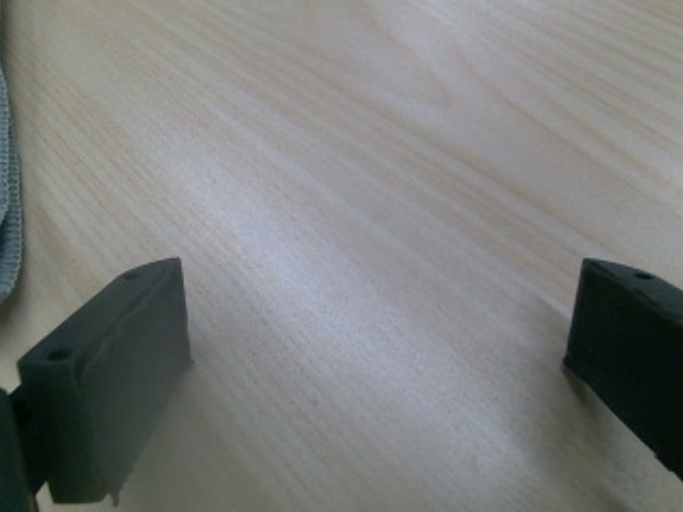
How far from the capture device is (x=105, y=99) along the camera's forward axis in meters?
0.14

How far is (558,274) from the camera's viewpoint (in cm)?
11.2

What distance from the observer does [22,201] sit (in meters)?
0.12

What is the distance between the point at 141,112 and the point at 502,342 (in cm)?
11.8

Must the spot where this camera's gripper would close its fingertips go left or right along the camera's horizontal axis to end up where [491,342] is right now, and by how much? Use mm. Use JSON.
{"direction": "right", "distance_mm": 26}

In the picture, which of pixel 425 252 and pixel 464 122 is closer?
pixel 425 252

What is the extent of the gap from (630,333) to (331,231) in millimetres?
68

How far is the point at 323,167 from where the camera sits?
5.00 inches

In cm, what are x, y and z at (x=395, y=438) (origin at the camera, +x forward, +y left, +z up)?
(9.4, -1.1, -3.7)

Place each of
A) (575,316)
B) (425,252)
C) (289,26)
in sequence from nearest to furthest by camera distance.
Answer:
(575,316) → (425,252) → (289,26)

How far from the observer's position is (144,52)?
0.15 metres

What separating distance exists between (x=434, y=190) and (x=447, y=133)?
0.069 feet

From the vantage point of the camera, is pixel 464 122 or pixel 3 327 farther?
pixel 464 122

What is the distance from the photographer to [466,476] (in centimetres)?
9.1

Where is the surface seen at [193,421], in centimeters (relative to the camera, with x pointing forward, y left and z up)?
(9.6, 3.1, -3.4)

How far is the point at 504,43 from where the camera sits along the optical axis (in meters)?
0.15

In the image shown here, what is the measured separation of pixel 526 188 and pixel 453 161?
0.067 ft

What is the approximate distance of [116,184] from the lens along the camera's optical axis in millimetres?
124

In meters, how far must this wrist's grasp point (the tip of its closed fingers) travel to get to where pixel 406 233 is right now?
0.02

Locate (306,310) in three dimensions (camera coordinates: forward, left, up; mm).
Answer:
(107, 8, -13)

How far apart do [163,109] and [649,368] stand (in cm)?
13.5

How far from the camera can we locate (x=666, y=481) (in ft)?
0.30

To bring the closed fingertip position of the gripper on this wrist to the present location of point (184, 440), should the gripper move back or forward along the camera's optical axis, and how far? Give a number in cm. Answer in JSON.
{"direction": "back", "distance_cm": 1.9}

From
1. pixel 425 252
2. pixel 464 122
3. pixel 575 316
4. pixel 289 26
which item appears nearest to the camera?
pixel 575 316

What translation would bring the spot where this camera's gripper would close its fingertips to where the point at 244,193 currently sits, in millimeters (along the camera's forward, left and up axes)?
(11, 33, 23)

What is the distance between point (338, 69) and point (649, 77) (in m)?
0.10

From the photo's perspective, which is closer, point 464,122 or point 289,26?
point 464,122
